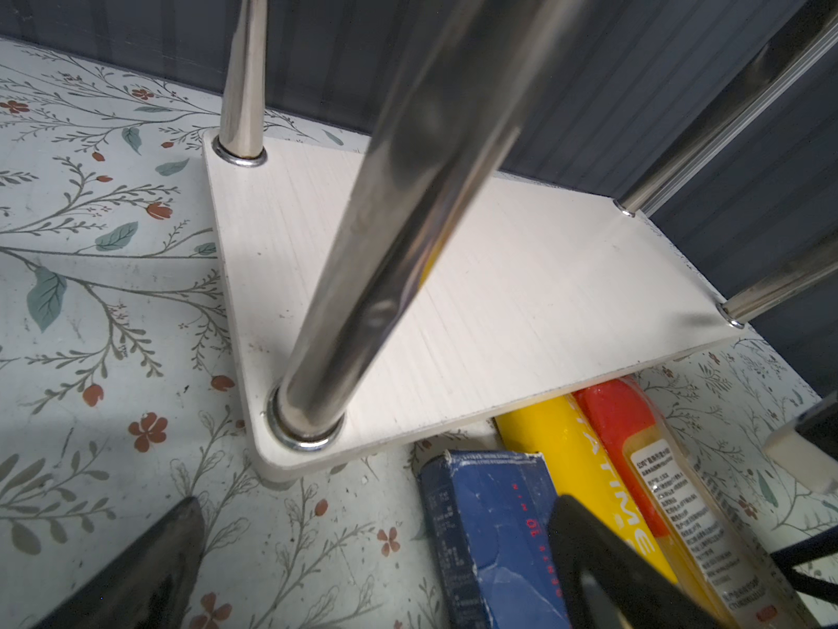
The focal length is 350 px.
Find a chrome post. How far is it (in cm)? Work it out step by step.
Pixel: (363, 273)
Opposite edges: (358, 176), (452, 233)
Apparent size = √((452 - 358)² + (233 - 176)²) = 110 px
Real size ≈ 2.1 cm
Depth = focal length × real size / apparent size = 350 × 2.1 / 110 = 6.7 cm
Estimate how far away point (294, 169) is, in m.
0.224
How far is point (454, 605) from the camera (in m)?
0.165
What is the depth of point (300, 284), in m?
0.172
